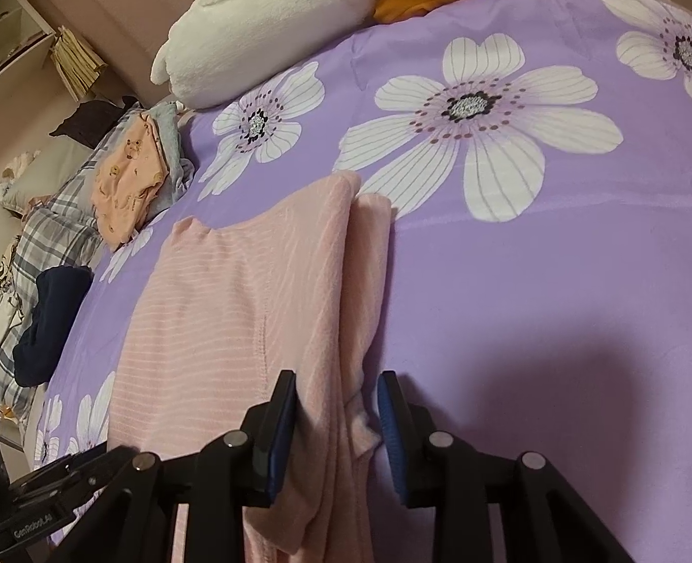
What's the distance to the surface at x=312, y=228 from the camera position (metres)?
Looks like 0.160 metres.

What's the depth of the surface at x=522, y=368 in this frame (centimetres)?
Depth: 10.4 centimetres.

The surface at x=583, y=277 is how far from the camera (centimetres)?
Depth: 10.8 centimetres.

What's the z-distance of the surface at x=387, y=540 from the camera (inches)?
About 3.5 inches from the camera.

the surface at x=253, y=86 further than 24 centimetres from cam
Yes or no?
Yes

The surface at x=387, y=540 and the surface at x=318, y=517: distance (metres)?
They're about 0.029 metres apart.

